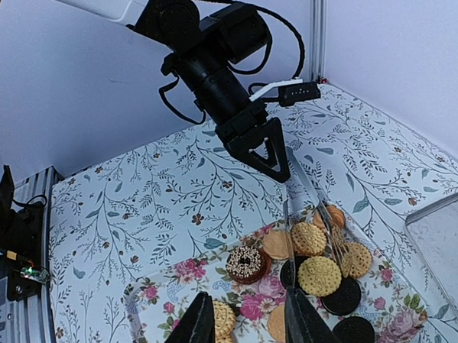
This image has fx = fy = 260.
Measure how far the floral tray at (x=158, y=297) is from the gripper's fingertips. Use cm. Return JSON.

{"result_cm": 22.6}

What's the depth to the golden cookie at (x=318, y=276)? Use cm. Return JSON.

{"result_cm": 25.3}

